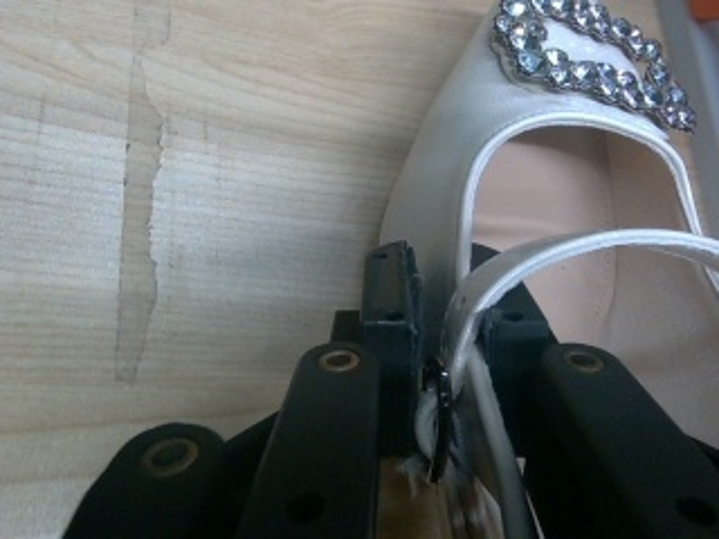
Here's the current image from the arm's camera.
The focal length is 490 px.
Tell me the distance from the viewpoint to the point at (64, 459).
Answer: 0.112 metres
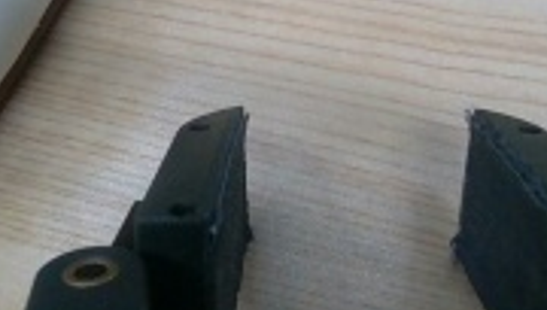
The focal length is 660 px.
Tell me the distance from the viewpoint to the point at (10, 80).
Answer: 0.123 metres
